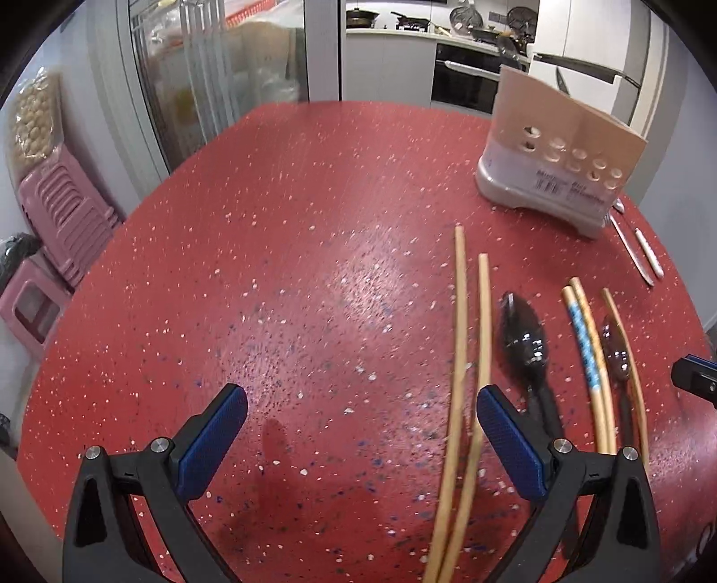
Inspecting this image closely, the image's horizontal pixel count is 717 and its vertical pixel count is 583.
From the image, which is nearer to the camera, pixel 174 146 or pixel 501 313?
pixel 501 313

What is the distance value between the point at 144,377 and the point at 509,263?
265 millimetres

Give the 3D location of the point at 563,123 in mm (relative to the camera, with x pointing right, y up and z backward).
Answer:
(162, 147, -140)

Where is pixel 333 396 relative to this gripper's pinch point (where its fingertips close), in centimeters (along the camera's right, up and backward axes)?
(-1.4, -0.9, -0.1)

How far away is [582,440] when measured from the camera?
10.9 cm

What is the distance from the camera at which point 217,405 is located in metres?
0.087

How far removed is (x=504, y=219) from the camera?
21.5 cm

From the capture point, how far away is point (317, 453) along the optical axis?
0.378ft

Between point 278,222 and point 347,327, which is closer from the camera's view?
point 347,327

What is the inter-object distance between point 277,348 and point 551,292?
0.191 meters

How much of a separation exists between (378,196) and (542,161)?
0.154m

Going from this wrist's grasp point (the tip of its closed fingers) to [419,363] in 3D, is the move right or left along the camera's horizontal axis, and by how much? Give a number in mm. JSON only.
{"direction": "right", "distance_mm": 31}

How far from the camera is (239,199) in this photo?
0.232 m

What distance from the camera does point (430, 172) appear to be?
0.846ft

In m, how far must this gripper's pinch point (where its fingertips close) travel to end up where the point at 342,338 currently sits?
0.028

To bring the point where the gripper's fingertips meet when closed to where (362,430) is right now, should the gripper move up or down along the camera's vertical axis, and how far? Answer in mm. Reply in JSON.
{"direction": "down", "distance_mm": 24}

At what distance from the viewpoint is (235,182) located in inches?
9.91

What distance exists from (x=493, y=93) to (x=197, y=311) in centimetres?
201.0

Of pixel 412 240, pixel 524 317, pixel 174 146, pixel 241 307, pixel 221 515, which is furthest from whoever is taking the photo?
pixel 174 146

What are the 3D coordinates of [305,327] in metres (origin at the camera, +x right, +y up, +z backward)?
(-0.031, -0.011, -0.154)

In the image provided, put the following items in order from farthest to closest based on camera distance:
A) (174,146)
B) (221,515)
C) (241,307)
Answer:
(174,146)
(241,307)
(221,515)

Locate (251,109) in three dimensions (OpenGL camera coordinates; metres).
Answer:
(-0.298, 0.534, -0.564)

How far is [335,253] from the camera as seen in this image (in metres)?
0.186

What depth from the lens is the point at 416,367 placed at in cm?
14.0

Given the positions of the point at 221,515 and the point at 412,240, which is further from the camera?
the point at 412,240

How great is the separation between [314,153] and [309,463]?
1.005 feet

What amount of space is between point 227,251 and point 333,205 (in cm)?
9.4
